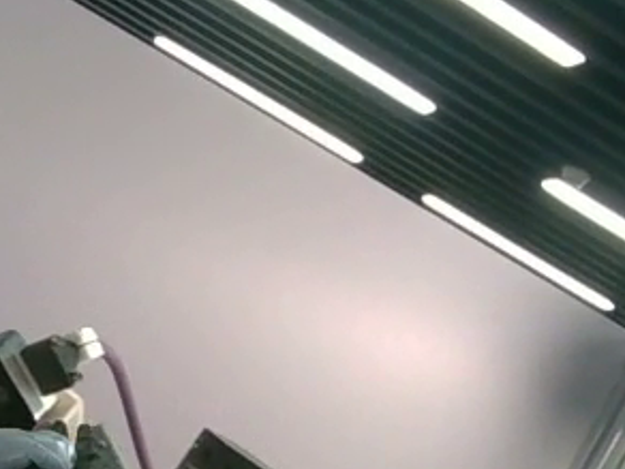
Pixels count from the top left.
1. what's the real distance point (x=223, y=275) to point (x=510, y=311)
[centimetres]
24.5 centimetres
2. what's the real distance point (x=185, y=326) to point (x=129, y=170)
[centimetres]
13.0 centimetres
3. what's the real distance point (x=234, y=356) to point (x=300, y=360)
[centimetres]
5.5 centimetres
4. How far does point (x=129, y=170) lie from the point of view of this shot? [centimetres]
71.2 centimetres
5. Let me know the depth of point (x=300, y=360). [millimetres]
755 millimetres
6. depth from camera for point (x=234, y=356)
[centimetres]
73.6 centimetres
